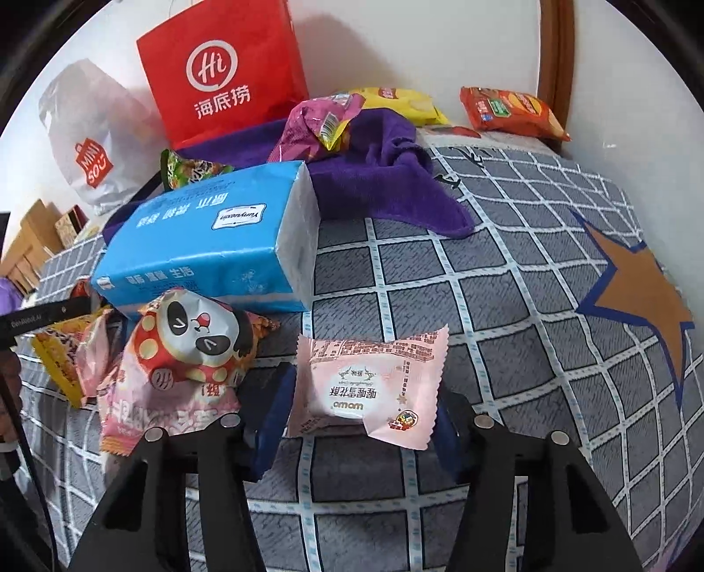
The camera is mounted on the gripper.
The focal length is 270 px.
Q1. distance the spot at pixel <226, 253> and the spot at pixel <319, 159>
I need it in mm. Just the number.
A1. 198

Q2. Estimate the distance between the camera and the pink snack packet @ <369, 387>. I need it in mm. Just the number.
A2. 100

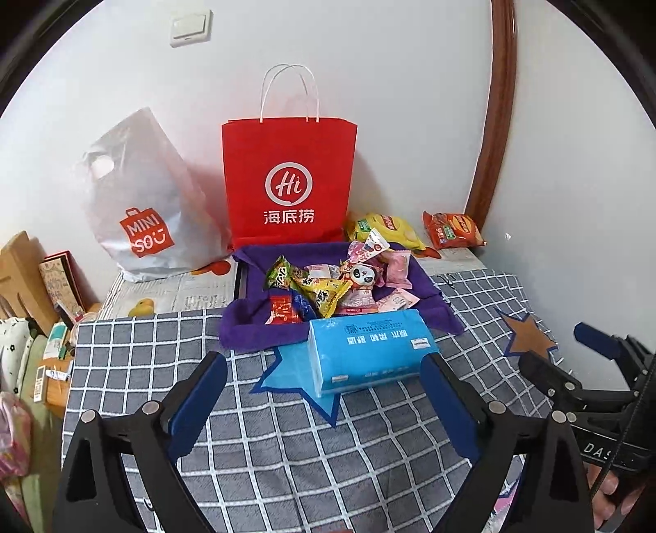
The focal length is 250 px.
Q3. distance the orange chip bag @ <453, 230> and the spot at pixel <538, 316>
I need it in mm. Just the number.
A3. 346

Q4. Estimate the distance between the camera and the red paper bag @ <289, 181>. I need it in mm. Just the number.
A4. 417

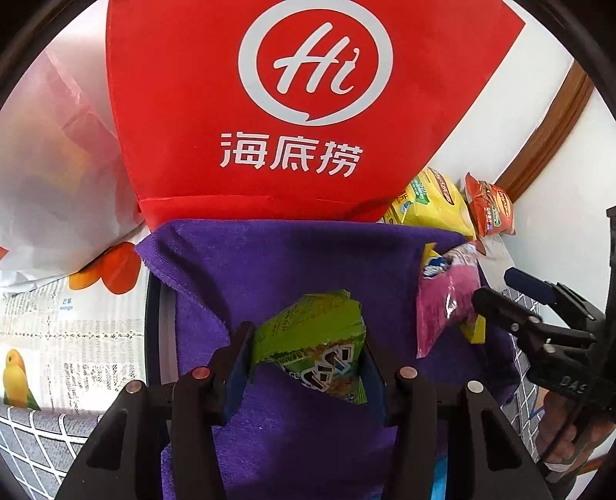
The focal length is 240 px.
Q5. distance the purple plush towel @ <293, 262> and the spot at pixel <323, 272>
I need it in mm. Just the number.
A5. 28

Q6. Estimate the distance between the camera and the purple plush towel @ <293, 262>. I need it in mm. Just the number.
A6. 195

